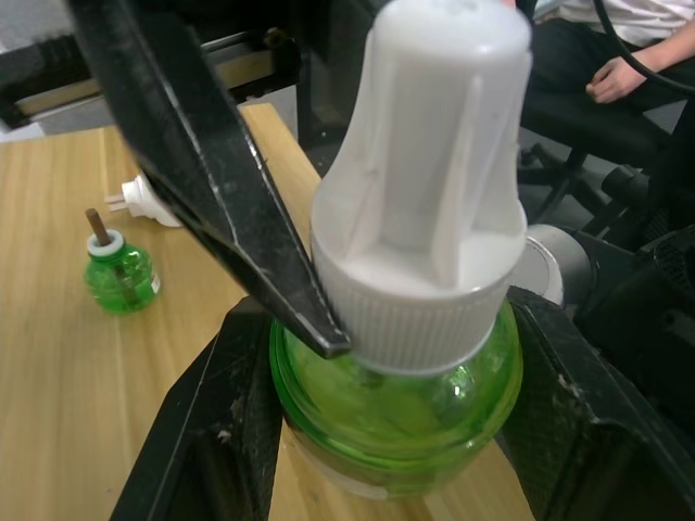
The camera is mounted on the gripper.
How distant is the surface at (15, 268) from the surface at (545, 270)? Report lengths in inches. Looks like 15.3 in.
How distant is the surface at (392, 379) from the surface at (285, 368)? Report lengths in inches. Looks like 0.7 in.
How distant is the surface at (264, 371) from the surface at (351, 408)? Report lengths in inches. Looks like 0.6 in.
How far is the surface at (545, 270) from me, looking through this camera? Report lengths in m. About 0.308 m from the camera.
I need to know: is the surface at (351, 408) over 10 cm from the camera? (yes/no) no
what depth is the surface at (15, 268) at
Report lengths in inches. 12.2 in from the camera.
